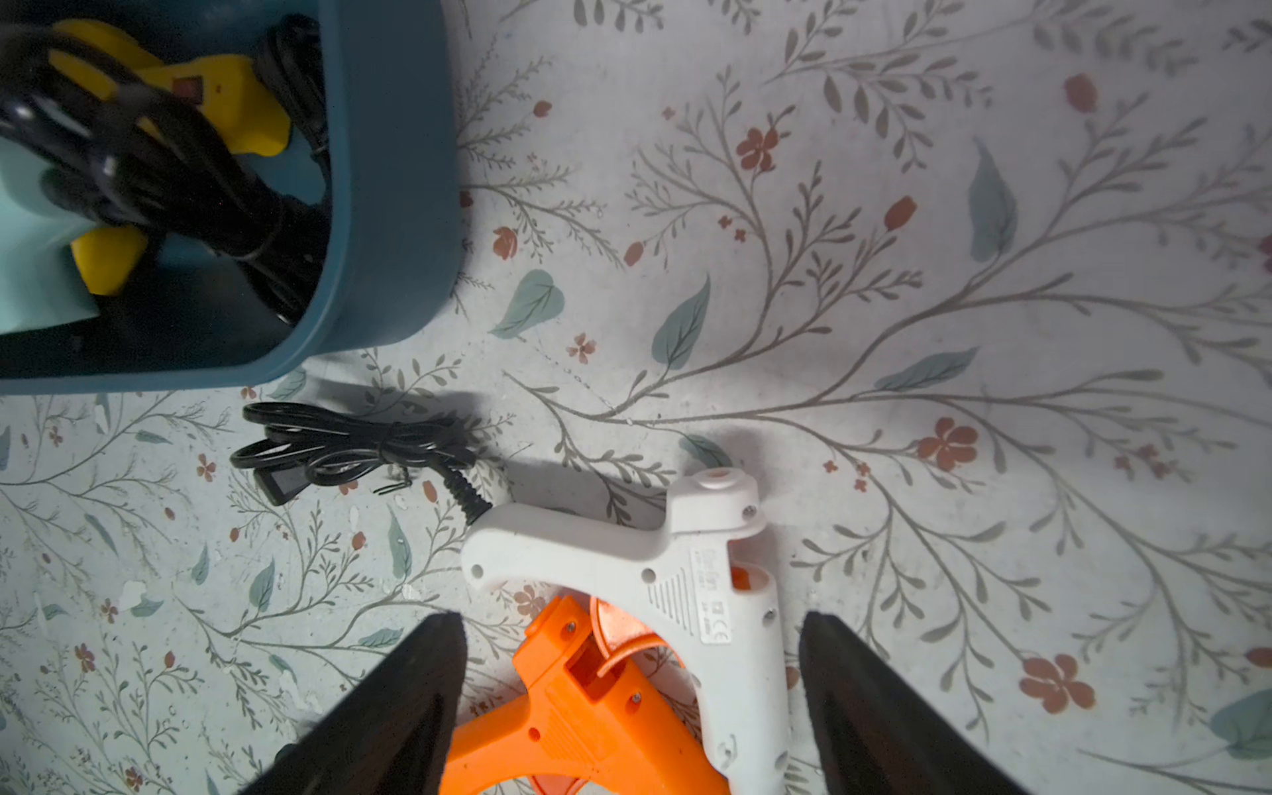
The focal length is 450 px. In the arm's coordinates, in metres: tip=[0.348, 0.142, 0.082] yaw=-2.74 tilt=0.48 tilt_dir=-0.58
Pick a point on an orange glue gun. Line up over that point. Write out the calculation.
Orange glue gun: at (570, 694)
Spot straight below the gripper: (677, 544)
Error right in the image ≈ -0.039 m
Error up in the image ≈ -0.058 m
Image right, in the arm's axes = (cos(yaw), sin(yaw)) = (cos(-2.74), sin(-2.74)) = (-0.920, -0.391)
Image up, in the arm's axes = (-sin(yaw), cos(yaw)) = (0.391, -0.920)
Move = error right × image right + error up × image up = -0.039 × (-0.920, -0.391) + (-0.058) × (0.391, -0.920) = (0.013, 0.069) m
Goal = tip + move = (0.348, 0.142) + (0.013, 0.069) = (0.361, 0.211) m
Length of the move = √(0.013² + 0.069²) = 0.070 m
Already lined up (within 0.02 m)? 0.070 ≥ 0.02, so no
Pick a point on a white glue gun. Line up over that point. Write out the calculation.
White glue gun: at (619, 550)
Spot straight below the gripper: (677, 544)
Error right in the image ≈ -0.020 m
Error up in the image ≈ -0.006 m
Image right, in the arm's axes = (cos(yaw), sin(yaw)) = (cos(-2.74), sin(-2.74)) = (-0.920, -0.391)
Image up, in the arm's axes = (-sin(yaw), cos(yaw)) = (0.391, -0.920)
Move = error right × image right + error up × image up = -0.020 × (-0.920, -0.391) + (-0.006) × (0.391, -0.920) = (0.016, 0.013) m
Goal = tip + move = (0.348, 0.142) + (0.016, 0.013) = (0.364, 0.155) m
Length of the move = √(0.016² + 0.013²) = 0.021 m
Already lined up (within 0.02 m)? 0.021 ≥ 0.02, so no
